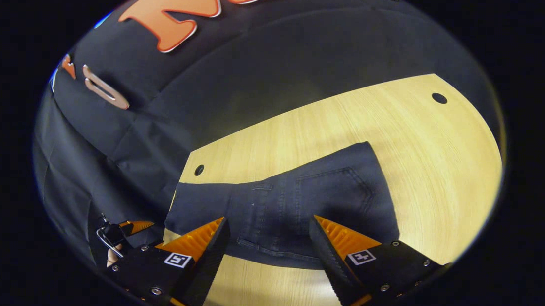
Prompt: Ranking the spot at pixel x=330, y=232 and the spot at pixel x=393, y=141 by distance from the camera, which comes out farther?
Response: spot at pixel x=393, y=141

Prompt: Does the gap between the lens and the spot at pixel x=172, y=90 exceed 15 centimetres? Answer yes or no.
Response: Yes

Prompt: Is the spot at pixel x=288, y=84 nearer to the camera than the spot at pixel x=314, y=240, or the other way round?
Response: spot at pixel x=314, y=240

